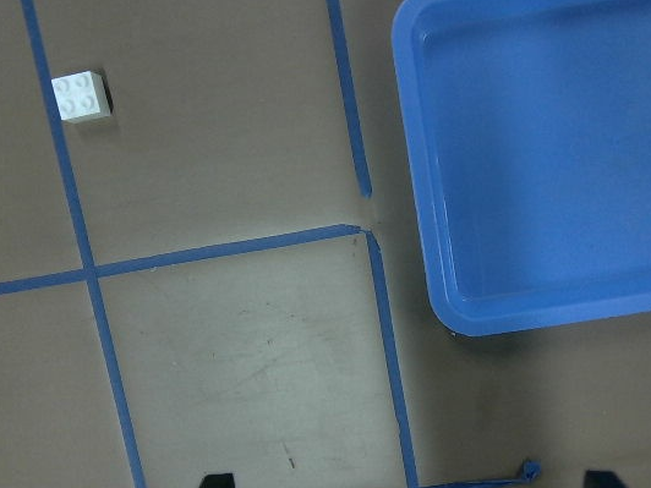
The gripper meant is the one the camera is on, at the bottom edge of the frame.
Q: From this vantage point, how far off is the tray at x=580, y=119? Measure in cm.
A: The depth is 45.0 cm.
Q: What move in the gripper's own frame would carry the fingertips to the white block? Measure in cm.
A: That's 23.9 cm to the left, 16.5 cm up and 29.9 cm forward.
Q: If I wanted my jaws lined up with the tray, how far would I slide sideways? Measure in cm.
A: Close to 15.4 cm to the right.
